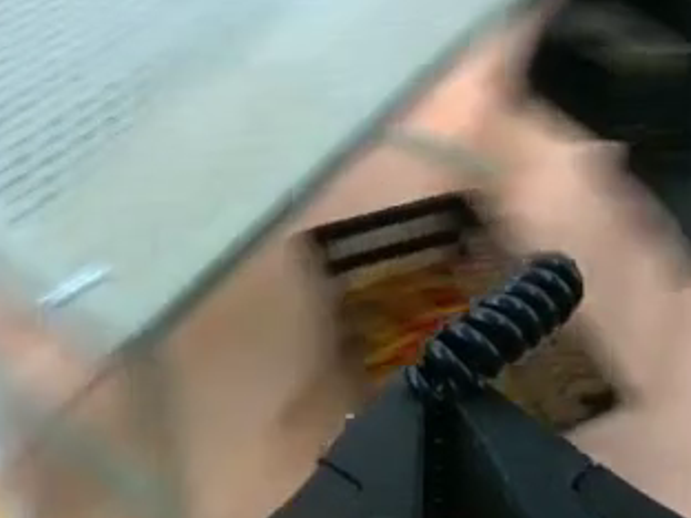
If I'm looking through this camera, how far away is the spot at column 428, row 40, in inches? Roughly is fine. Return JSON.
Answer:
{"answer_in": 13}
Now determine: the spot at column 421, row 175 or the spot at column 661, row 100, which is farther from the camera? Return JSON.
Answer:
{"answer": "spot at column 421, row 175"}
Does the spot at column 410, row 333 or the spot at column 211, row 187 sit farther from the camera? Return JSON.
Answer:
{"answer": "spot at column 410, row 333"}
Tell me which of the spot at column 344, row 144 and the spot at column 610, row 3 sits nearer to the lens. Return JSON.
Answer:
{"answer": "spot at column 610, row 3"}
